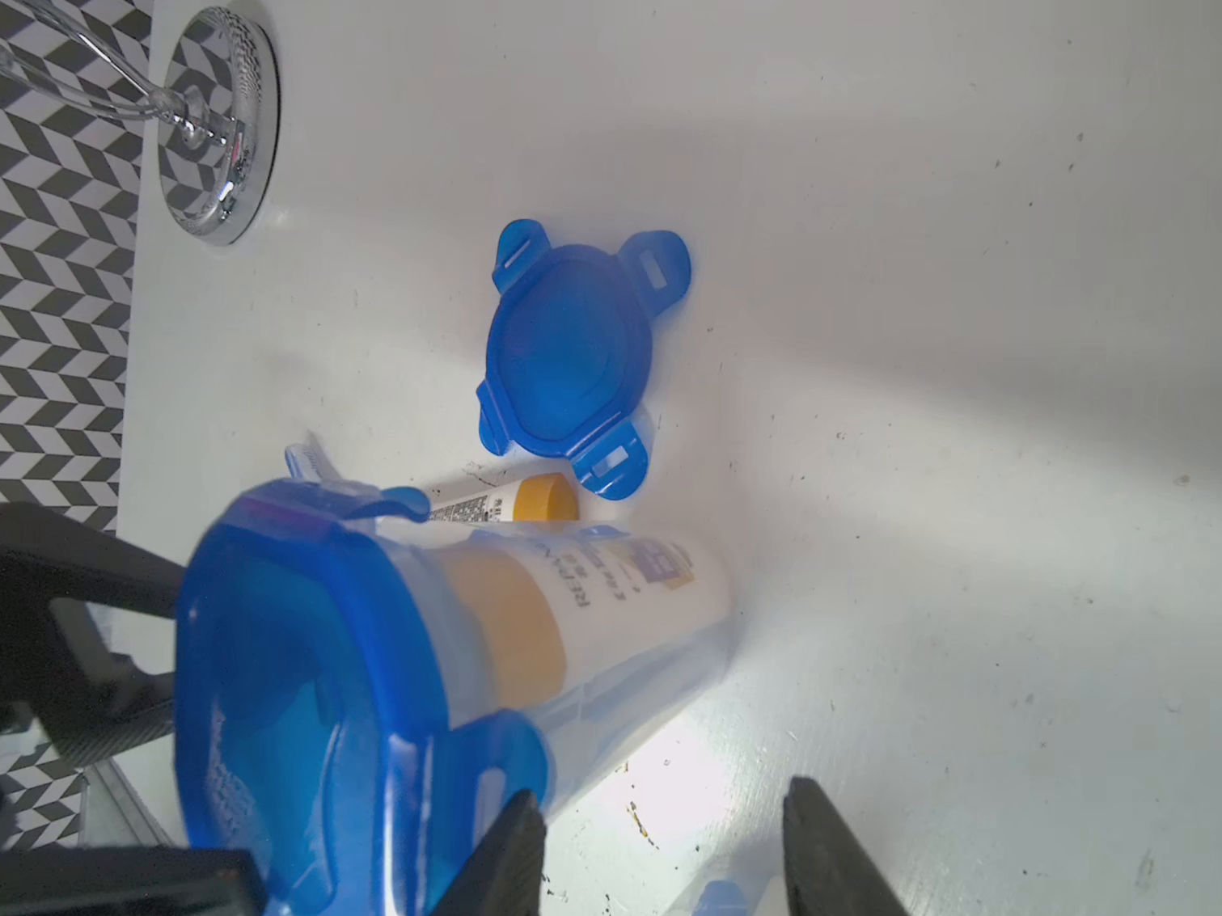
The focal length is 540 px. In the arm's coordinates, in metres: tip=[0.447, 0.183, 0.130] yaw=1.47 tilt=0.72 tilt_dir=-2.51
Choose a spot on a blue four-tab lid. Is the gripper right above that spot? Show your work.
Blue four-tab lid: pixel (569, 345)
Where the gripper would land: (635, 817)
Offset right in the image ≈ -0.091 m
Offset up in the image ≈ 0.123 m
Image right, in the arm's axes = (cos(yaw), sin(yaw)) = (cos(1.47), sin(1.47)) = (0.101, 0.995)
Image up, in the arm's axes = (-sin(yaw), cos(yaw)) = (-0.995, 0.101)
Move = offset right · image right + offset up · image up = -0.091 · (0.101, 0.995) + 0.123 · (-0.995, 0.101) = (-0.132, -0.078) m
Goal = tip + move = (0.447, 0.183) + (-0.132, -0.078) = (0.315, 0.105) m
Distance to move = √((-0.132)² + (-0.078)²) = 0.153 m
Lined up (within 0.02 m)? 0.153 ≥ 0.02, so no
